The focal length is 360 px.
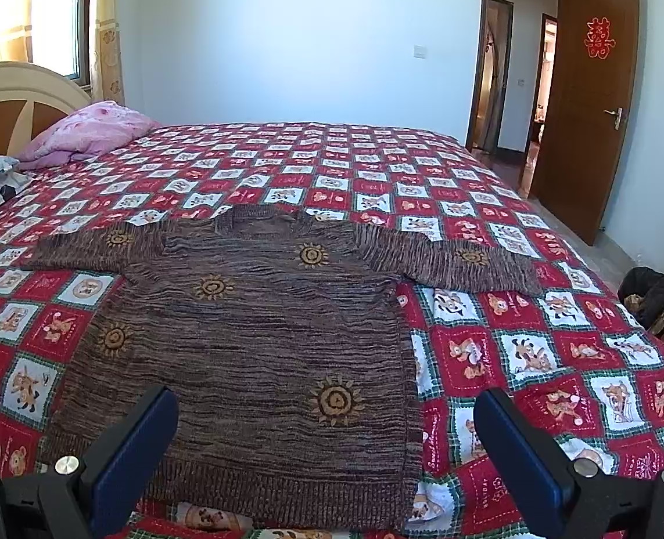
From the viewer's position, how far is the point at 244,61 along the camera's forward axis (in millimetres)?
2130

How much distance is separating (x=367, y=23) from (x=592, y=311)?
2.362 metres

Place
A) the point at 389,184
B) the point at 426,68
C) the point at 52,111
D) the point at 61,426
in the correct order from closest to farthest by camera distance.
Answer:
the point at 61,426 → the point at 389,184 → the point at 52,111 → the point at 426,68

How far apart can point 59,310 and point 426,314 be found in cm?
51.2

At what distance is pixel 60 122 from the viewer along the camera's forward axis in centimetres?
115.7

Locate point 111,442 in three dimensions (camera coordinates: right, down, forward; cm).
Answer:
(-5.6, 4.4, 7.1)

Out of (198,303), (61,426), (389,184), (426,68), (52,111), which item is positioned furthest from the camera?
(426,68)

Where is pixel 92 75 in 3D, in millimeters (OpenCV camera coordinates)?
(-1363, -1141, 1476)

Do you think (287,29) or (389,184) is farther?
(287,29)

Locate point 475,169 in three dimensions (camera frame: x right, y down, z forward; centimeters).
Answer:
(45.7, -32.1, 104.3)

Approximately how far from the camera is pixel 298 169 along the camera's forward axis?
0.906 m

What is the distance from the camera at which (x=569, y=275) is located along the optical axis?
0.527 m

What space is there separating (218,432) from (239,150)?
989mm

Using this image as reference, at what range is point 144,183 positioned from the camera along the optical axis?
0.823 m

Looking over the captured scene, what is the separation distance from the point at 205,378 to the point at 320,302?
169 millimetres

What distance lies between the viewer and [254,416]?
1.048 ft

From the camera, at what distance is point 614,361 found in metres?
0.339

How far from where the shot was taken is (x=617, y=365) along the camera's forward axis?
332 millimetres

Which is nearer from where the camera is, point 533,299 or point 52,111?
point 533,299

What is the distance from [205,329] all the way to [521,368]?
0.380 metres

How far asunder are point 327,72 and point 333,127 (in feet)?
3.303

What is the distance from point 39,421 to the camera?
0.906ft

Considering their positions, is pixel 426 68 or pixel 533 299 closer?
pixel 533 299
